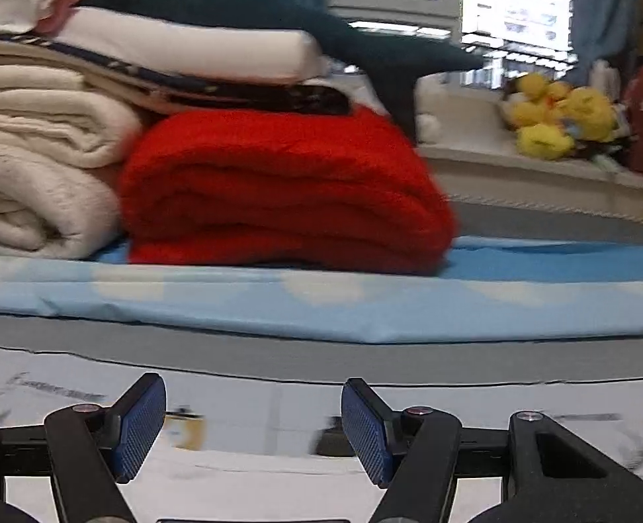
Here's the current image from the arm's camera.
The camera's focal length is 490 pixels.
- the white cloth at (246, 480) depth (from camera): 0.414 m
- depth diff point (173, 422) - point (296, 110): -0.377 m
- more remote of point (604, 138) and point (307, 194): Point (604, 138)
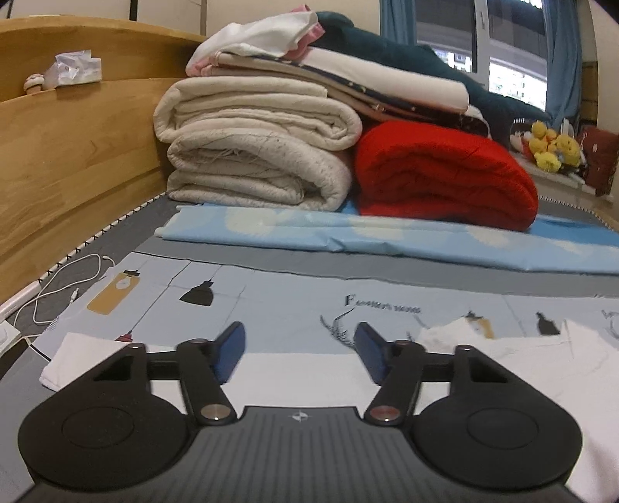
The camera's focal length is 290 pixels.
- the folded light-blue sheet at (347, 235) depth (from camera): 0.607 m
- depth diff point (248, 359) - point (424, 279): -0.159 m
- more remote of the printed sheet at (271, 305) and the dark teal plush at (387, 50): The dark teal plush
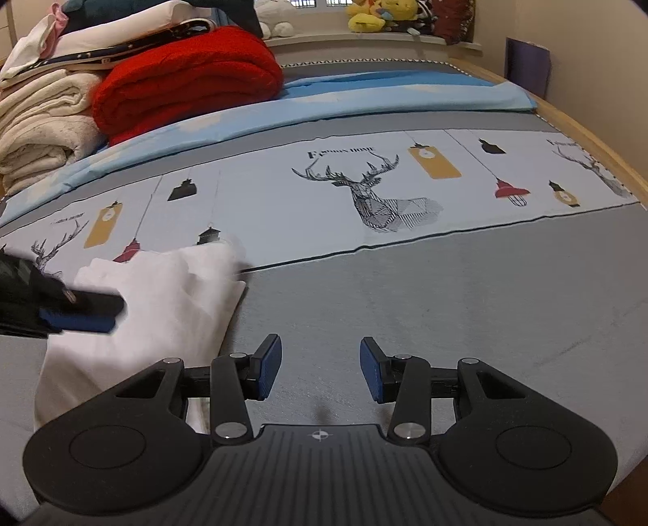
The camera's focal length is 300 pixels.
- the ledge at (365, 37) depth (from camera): 1.014 m
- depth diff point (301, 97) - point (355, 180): 0.244 m
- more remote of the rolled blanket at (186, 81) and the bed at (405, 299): The rolled blanket
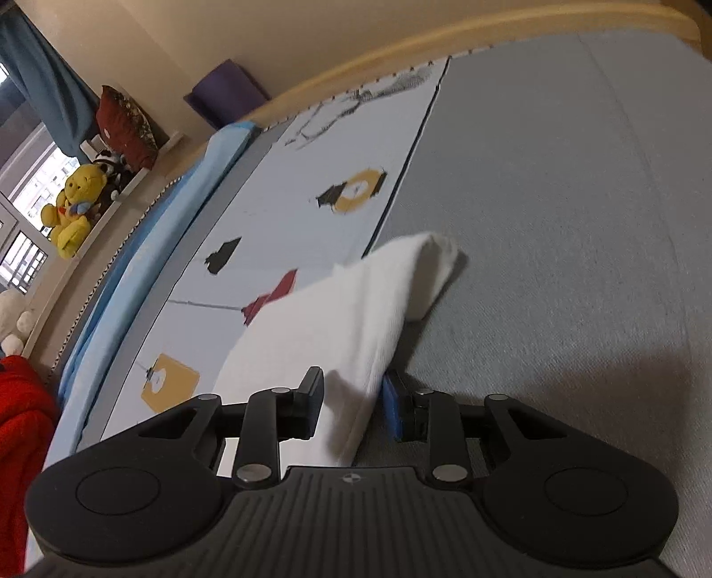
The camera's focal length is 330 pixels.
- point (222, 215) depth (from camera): 0.477 m
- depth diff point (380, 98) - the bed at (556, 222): 0.253 m
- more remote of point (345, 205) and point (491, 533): Point (345, 205)
